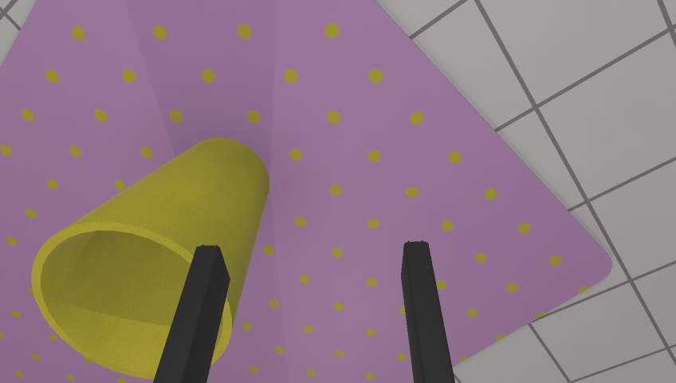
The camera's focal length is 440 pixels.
Operator: Need the farther of pixel [489, 242] and pixel [243, 48] from the camera.
A. pixel [243, 48]
B. pixel [489, 242]
Robot: B
Operator: Find the distance between the cup near [140, 276] and the camera.
A. 301 mm
B. 187 mm
Robot: B
Operator: Find the real distance, not the image one, between pixel [658, 335] and pixel [489, 242].
A. 253 mm
B. 28 mm
C. 121 mm
D. 58 mm
Robot: C
